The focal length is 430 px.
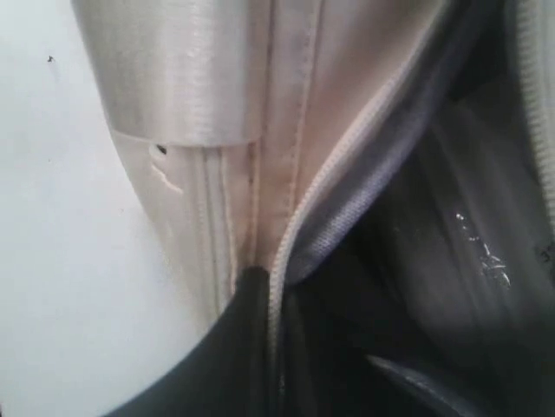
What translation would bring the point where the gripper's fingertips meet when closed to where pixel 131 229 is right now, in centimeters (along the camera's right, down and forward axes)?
(-8.0, -1.0, 11.7)

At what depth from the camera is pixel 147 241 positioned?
0.778 feet

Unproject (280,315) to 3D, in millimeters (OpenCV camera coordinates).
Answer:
(1, 29, 99)

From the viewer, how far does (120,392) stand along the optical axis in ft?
0.795

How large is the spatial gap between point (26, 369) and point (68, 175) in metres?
0.113

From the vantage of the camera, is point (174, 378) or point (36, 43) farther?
point (36, 43)

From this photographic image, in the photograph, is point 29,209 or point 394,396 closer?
point 394,396

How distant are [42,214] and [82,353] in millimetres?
81

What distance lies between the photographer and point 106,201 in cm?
23.6

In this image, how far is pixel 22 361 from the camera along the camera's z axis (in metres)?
0.244

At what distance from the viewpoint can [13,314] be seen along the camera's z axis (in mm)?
243

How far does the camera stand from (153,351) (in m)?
0.242

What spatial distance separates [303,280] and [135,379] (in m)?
0.180

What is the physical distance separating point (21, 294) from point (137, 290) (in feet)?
0.215

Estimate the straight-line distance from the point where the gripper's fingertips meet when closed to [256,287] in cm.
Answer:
2.0

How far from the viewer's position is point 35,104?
0.233 m

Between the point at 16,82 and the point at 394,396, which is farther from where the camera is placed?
the point at 16,82

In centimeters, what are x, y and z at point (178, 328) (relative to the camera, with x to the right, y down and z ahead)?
(-5.5, 7.7, 23.9)

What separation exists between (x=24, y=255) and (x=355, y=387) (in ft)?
0.756

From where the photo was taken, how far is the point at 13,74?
9.15 inches

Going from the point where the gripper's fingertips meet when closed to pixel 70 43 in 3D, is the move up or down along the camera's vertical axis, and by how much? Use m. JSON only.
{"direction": "up", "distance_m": 0.110}

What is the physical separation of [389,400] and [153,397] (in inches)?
1.35

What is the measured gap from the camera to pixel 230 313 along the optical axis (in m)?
0.091

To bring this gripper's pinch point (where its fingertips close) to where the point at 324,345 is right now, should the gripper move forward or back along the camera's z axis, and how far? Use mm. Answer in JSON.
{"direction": "back", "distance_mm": 40}

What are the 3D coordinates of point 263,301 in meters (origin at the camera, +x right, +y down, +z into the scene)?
(-0.003, 0.025, 0.097)
